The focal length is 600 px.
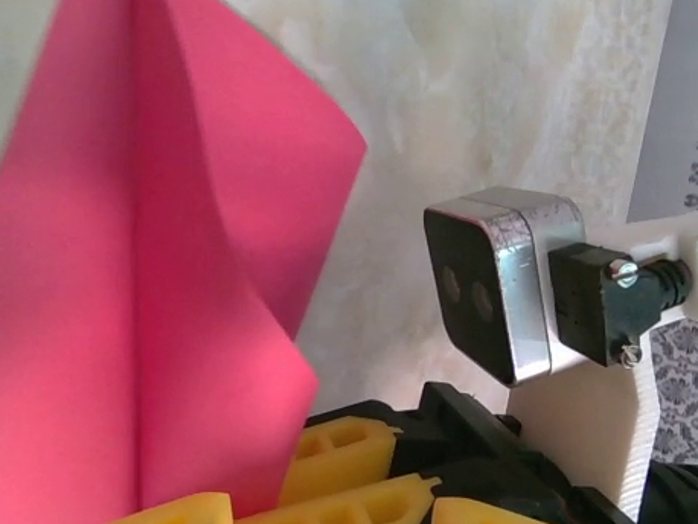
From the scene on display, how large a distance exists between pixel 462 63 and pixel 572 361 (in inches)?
6.22

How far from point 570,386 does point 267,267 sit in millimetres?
84

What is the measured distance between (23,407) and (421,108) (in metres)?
0.16

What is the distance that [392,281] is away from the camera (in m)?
0.23

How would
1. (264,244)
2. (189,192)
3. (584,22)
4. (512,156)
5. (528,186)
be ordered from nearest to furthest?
(189,192)
(264,244)
(512,156)
(528,186)
(584,22)

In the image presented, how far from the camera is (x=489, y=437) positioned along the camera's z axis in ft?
0.47

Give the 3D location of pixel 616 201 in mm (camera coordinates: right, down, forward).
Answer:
(238, -53, 544)

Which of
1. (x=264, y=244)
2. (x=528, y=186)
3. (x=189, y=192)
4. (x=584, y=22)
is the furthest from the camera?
(x=584, y=22)

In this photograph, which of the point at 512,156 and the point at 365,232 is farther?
the point at 512,156

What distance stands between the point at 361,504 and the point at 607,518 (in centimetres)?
5.5

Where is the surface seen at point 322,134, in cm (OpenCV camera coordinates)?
(-0.8, -3.7, 17.7)

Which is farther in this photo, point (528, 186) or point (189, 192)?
point (528, 186)

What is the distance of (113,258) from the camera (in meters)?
0.12

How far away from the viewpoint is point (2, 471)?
0.363ft

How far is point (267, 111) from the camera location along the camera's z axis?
15.6 centimetres

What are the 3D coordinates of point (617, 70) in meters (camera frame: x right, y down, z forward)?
(0.198, -0.140, 0.456)

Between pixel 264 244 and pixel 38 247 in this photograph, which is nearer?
pixel 38 247

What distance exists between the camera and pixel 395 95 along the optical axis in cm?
20.6

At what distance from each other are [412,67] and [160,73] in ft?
0.36

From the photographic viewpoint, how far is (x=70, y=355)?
120 mm

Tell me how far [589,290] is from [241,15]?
0.327 feet

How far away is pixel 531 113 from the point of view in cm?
31.9

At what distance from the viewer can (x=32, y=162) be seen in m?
0.11
